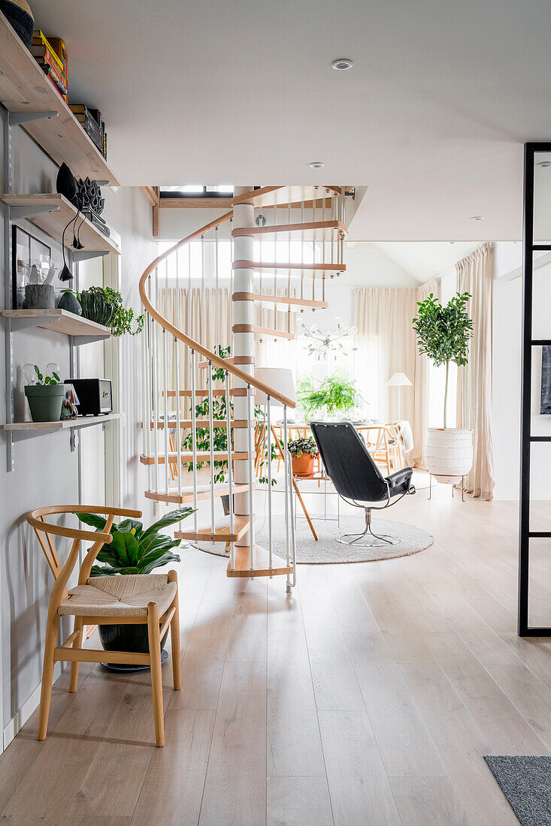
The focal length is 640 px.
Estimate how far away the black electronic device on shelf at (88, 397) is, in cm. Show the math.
Edges: (64, 382), (111, 382)
True size ~ 20.8 cm
Size in the image = 111 - 64 = 47 px
Distance from the camera = focal length * true size / size in the image = 640 * 20.8 / 47 = 283.2 cm
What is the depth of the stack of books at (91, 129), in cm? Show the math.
Edges: (68, 104), (106, 160)
True size ~ 28.4 cm
Size in the image = sqrt((106 - 68)**2 + (160 - 104)**2) = 68 px
Distance from the camera = focal length * true size / size in the image = 640 * 28.4 / 68 = 267.3 cm
